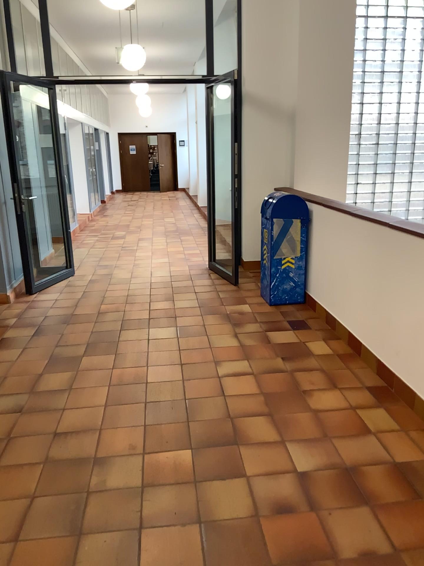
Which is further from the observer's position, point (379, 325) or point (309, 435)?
point (379, 325)

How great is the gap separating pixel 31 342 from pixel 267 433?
2206 mm

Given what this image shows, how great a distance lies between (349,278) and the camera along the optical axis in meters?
3.68

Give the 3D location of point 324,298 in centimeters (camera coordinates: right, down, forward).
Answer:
(103, 20, 426)

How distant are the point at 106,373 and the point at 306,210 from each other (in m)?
2.38

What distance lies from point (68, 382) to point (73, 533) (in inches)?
52.8

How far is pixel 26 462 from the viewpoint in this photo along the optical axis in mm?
2363

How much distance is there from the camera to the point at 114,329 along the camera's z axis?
4.04 m

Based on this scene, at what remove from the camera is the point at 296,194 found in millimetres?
4551

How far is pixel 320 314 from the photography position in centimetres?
432

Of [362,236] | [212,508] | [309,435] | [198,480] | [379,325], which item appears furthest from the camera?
[362,236]

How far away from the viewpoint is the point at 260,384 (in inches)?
121

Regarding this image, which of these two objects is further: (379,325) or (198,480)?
(379,325)

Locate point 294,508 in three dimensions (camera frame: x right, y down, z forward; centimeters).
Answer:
(36, 100, 203)

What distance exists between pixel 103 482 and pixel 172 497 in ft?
1.15

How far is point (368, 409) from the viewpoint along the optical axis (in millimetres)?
2771

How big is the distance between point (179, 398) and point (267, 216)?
2.29m

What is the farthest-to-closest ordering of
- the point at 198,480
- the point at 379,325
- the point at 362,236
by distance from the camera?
the point at 362,236 > the point at 379,325 > the point at 198,480

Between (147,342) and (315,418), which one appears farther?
(147,342)

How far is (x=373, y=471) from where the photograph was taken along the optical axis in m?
2.25

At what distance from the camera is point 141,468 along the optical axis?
2.30 meters

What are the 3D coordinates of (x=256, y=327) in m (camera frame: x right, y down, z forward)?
(0.39, 0.44, 4.09)

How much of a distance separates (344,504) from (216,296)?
301 cm
